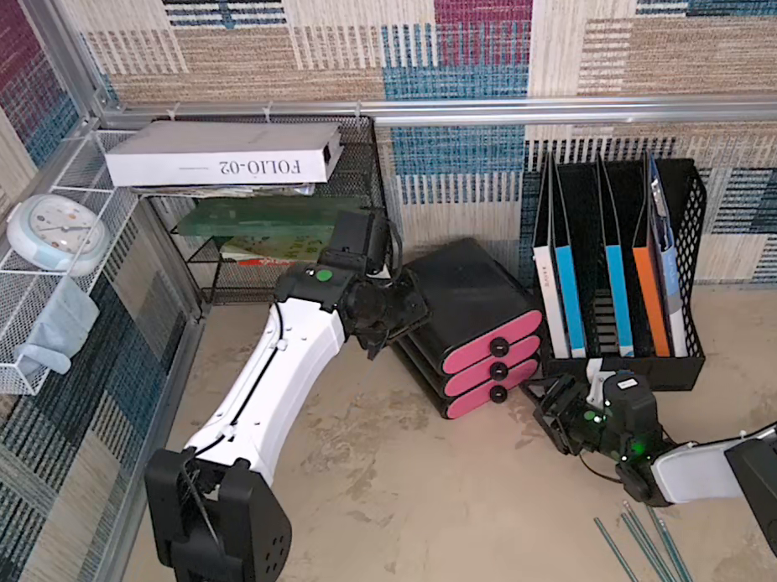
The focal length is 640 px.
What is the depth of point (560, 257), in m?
0.873
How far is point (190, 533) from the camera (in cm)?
52.7
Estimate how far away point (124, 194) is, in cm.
81.1
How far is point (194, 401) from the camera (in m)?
1.090
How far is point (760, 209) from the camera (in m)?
1.139
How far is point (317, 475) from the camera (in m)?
0.996
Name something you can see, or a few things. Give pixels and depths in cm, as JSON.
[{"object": "pink top drawer", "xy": [492, 344], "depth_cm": 94.7}, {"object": "black drawer cabinet", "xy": [470, 326], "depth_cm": 94.6}, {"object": "white binder", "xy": [548, 280], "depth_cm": 90.4}]
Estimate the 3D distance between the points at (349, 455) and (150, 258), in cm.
51.1
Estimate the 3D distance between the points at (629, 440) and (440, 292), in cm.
37.3
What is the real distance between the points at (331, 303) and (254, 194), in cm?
32.0
